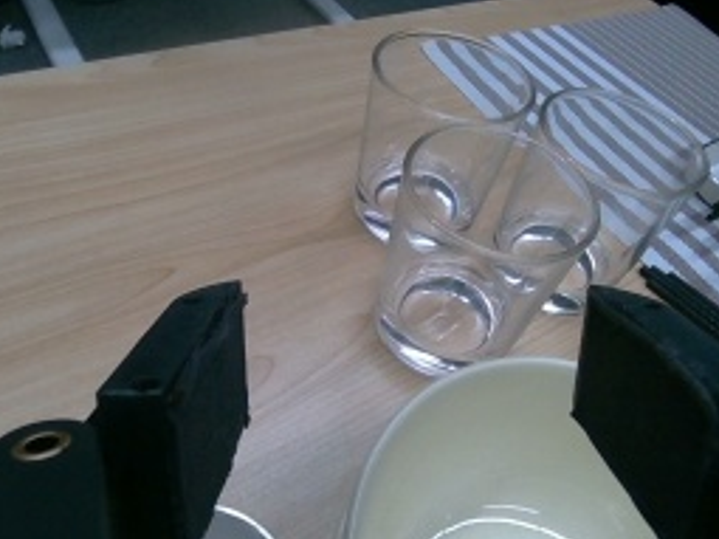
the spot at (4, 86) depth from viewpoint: 35 centimetres
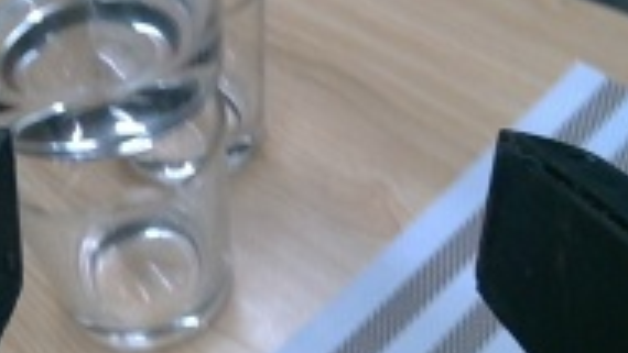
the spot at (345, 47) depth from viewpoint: 35 centimetres
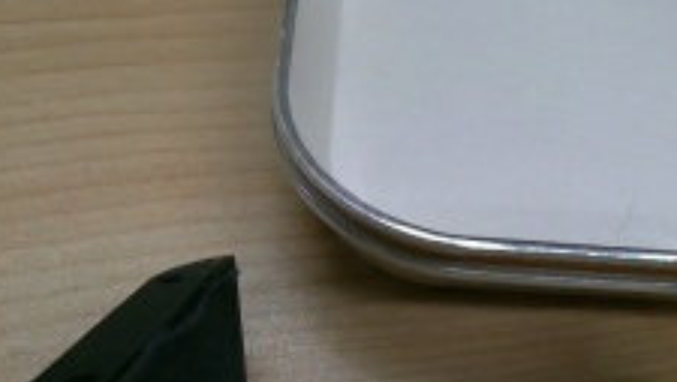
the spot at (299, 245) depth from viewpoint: 12 centimetres
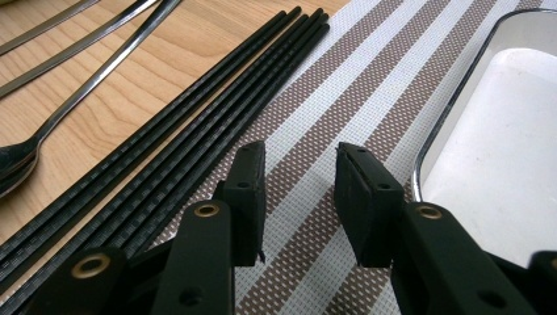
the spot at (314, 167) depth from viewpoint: 12 centimetres
